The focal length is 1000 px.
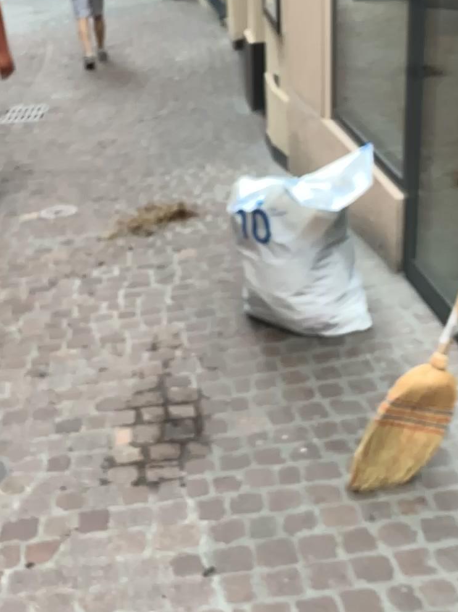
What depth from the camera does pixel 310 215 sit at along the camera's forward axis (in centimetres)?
338

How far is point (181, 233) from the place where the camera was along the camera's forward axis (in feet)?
15.6

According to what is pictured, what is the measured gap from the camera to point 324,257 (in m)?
3.50

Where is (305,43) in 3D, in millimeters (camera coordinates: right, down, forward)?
(371, -1267, 4855)

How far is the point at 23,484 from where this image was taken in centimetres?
289

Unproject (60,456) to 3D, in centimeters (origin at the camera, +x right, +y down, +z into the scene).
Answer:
(-51, 46, 302)

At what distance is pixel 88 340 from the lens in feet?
12.4

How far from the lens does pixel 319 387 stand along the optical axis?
3269 millimetres

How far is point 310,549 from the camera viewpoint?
2.51 m

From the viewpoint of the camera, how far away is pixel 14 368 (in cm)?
361

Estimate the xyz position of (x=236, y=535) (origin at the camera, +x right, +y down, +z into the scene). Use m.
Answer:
(0.02, 0.59, 2.59)

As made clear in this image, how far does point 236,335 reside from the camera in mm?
3659
